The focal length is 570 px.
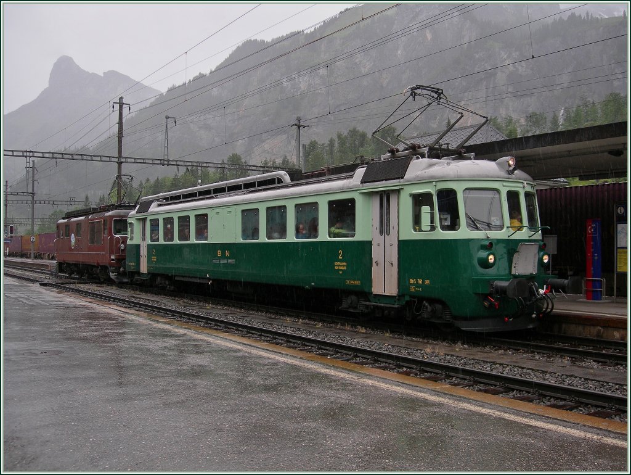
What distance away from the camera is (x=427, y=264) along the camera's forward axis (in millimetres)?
10391

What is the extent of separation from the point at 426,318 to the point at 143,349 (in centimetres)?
503

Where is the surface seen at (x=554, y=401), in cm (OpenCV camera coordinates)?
(274, 188, 658)

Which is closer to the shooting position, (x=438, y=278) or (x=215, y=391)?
(x=215, y=391)

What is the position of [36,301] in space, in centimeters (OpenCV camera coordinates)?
(-836, 193, 1722)

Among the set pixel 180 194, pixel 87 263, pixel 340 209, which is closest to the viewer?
pixel 340 209

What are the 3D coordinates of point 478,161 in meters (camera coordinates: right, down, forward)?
(3.01, -1.41, 10.61)

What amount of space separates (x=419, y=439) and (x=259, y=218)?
397 inches

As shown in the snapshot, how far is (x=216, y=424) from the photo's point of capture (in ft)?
18.0

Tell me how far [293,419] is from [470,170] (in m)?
6.27

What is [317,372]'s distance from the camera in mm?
7832

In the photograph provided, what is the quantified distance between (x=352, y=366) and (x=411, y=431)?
9.89 feet

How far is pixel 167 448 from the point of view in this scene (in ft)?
15.8

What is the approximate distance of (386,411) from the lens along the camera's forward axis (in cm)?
598

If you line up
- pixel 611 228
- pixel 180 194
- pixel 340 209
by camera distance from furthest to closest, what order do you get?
1. pixel 180 194
2. pixel 611 228
3. pixel 340 209

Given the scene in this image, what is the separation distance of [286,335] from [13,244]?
7153 cm

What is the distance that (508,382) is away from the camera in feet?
23.4

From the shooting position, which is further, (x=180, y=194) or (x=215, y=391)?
(x=180, y=194)

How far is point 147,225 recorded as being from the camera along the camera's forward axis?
68.3ft

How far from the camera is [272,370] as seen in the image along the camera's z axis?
7.88 metres

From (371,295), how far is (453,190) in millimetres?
2748

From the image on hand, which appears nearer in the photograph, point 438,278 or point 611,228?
point 438,278

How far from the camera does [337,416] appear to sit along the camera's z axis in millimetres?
5789
